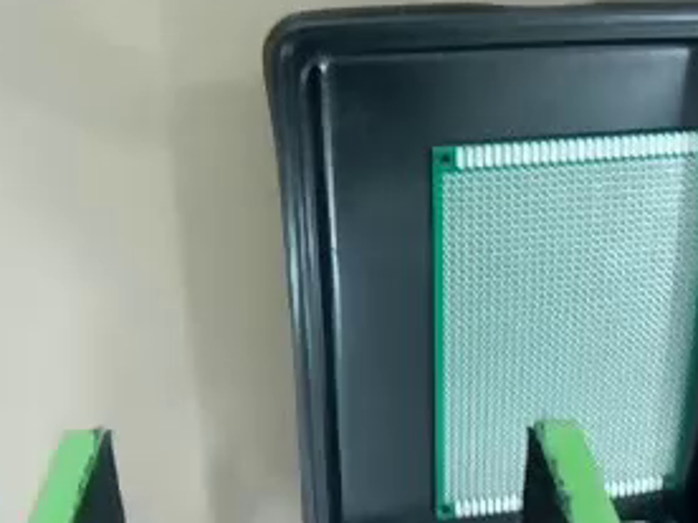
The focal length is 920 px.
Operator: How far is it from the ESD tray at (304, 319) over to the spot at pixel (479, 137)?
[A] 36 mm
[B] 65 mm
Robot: [B] 65 mm
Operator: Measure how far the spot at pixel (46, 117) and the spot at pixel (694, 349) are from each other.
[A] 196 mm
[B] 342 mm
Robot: [A] 196 mm
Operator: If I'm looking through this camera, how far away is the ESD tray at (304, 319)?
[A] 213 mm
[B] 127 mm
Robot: [A] 213 mm
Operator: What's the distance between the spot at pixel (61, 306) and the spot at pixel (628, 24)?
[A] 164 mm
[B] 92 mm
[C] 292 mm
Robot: [A] 164 mm
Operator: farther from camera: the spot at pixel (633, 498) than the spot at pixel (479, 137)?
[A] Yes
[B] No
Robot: [A] Yes
